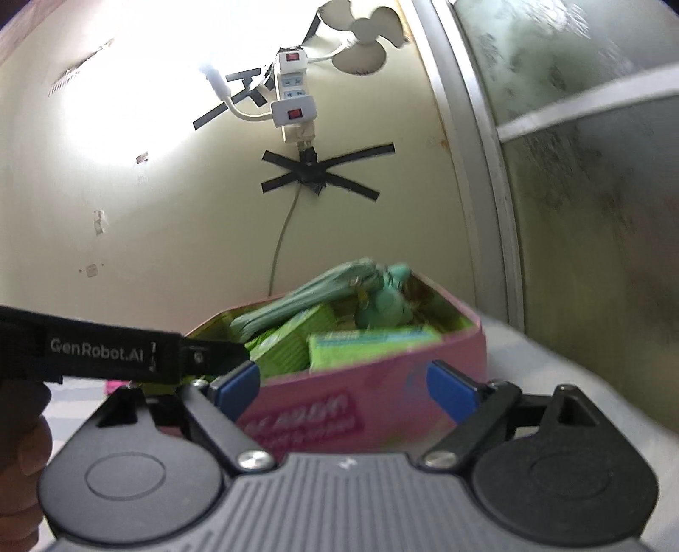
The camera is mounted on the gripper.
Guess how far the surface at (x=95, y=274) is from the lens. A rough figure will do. The range from the camera to the surface at (x=95, y=274) is 47 centimeters.
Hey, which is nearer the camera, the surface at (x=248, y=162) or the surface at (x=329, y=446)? When the surface at (x=248, y=162) and the surface at (x=329, y=446) are compared by distance to the camera, the closer is the surface at (x=329, y=446).
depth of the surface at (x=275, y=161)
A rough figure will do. The surface at (x=275, y=161) appears at a camera distance of 45 centimeters.
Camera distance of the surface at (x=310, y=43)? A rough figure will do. The surface at (x=310, y=43) is at a depth of 41 centimeters.
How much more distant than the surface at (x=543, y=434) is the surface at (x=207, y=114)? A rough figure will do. The offset in depth of the surface at (x=207, y=114) relative to the surface at (x=543, y=434) is 37 centimeters.
